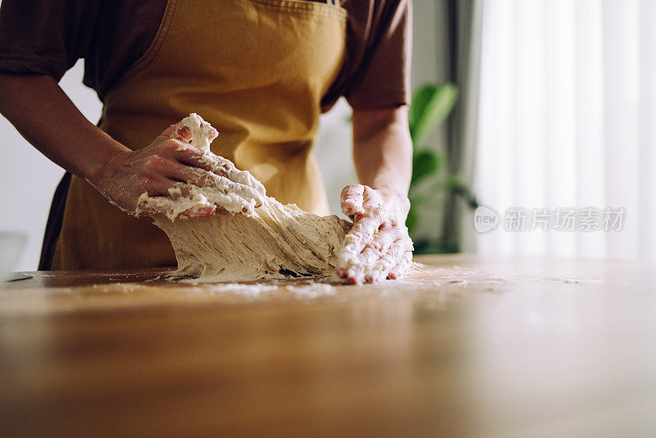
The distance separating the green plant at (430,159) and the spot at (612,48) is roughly 0.54 m.
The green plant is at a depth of 1.79 m.
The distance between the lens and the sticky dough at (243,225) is 0.60 m.
